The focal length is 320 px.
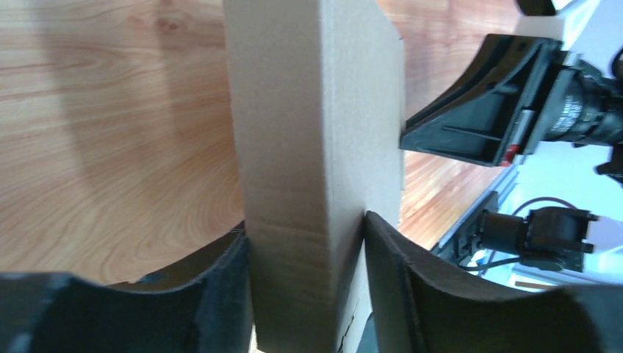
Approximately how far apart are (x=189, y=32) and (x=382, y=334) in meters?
0.161

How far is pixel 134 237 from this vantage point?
15.1cm

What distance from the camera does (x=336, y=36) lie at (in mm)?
89

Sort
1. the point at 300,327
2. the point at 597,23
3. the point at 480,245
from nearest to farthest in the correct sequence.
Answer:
1. the point at 300,327
2. the point at 480,245
3. the point at 597,23

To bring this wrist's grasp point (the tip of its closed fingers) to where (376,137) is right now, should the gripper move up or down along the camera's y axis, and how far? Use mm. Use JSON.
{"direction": "up", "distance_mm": 39}

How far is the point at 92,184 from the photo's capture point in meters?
0.136

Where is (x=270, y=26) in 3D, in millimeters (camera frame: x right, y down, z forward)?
(-12, -40, 83)

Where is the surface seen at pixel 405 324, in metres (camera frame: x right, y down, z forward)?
(0.021, 0.035, 0.076)

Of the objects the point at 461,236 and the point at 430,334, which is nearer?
the point at 430,334

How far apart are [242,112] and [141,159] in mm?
85

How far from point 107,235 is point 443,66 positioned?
37.8cm

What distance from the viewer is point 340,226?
0.106 meters

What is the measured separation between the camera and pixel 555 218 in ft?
1.468

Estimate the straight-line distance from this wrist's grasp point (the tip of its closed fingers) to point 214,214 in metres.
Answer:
0.065

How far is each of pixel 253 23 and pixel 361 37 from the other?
0.171ft

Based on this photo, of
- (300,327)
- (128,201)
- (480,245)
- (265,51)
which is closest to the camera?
(265,51)

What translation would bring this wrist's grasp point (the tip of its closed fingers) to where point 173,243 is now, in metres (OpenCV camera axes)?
(-0.074, 0.016, 0.016)

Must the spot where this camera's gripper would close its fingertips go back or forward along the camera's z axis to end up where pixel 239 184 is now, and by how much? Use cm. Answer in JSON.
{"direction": "forward", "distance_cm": 4.1}

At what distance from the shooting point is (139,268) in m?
0.154

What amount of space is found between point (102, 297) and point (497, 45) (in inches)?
11.84

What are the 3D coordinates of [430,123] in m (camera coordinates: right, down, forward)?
(0.091, -0.044, 0.253)

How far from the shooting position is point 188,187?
0.551 feet

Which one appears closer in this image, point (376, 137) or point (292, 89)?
point (292, 89)

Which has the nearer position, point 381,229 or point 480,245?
point 381,229

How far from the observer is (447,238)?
44.9 cm

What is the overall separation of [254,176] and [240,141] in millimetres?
11

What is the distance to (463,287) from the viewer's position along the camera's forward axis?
0.221ft
